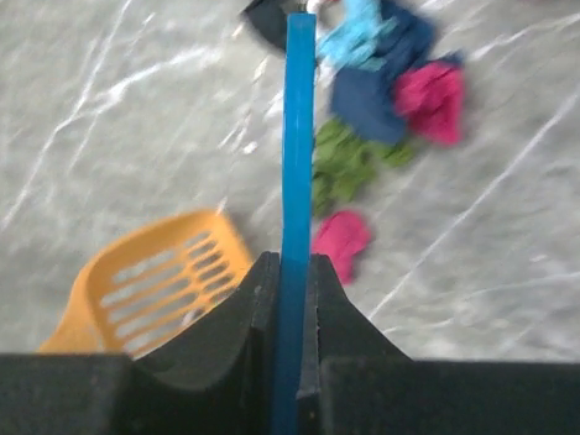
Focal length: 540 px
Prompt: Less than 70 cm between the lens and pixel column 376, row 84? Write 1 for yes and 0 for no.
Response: 1

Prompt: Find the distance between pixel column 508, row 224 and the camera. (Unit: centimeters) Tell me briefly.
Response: In this image, the depth of pixel column 508, row 224 is roughly 31.9 cm.

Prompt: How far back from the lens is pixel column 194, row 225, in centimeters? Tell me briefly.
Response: Pixel column 194, row 225 appears at a camera distance of 36.8 cm.

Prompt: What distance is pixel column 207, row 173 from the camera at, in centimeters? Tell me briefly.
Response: Seen from the camera, pixel column 207, row 173 lies at a depth of 39.5 cm.

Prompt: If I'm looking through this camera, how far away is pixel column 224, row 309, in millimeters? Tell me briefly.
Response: In this image, the depth of pixel column 224, row 309 is roughly 101 mm.

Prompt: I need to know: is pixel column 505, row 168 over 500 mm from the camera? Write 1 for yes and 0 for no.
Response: 0

